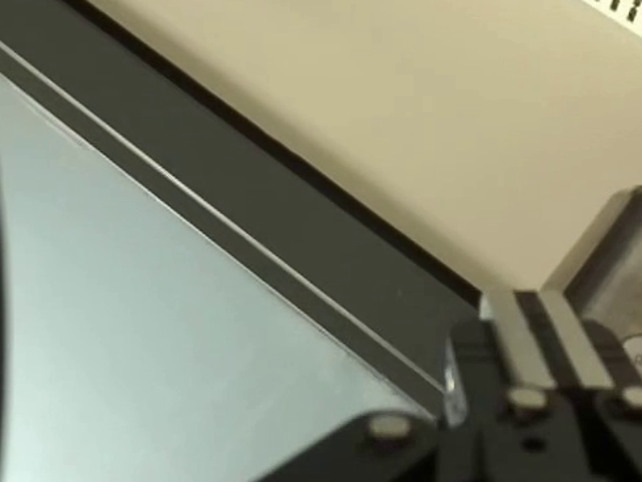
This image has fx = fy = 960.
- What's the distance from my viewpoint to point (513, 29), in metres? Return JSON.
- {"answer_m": 0.586}
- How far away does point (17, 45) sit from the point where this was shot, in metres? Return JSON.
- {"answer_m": 0.659}
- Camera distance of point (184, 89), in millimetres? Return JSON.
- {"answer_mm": 651}
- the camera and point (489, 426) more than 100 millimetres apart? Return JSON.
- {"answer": true}
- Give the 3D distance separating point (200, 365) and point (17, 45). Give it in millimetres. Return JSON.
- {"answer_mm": 249}
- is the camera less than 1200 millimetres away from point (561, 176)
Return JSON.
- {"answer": true}
